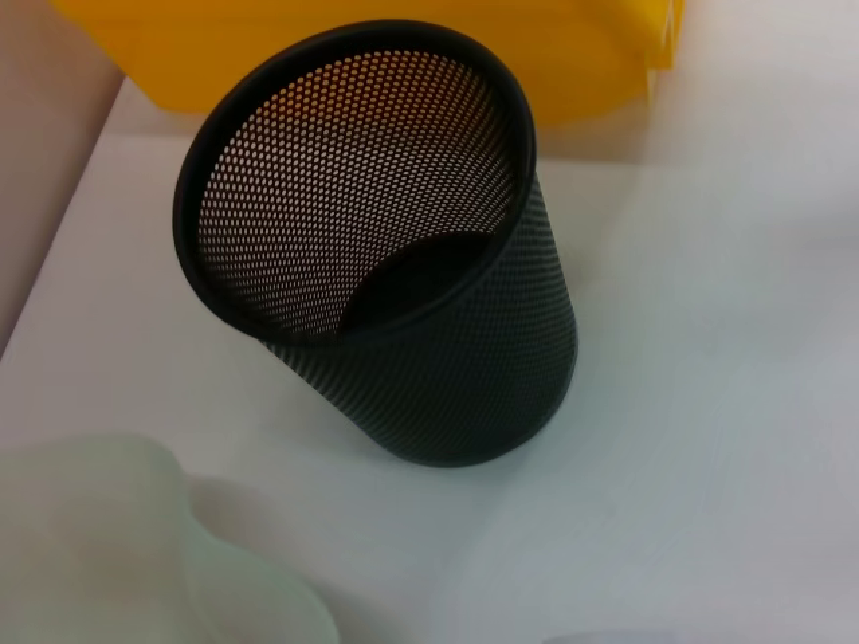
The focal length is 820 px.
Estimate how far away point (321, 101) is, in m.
0.214
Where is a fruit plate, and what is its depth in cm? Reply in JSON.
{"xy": [136, 556], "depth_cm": 24.3}
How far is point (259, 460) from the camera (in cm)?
27.2
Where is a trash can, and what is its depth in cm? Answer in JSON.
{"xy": [404, 55], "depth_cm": 20.2}
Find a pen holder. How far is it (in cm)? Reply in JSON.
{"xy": [391, 256], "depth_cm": 27.8}
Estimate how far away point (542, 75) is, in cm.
26.0
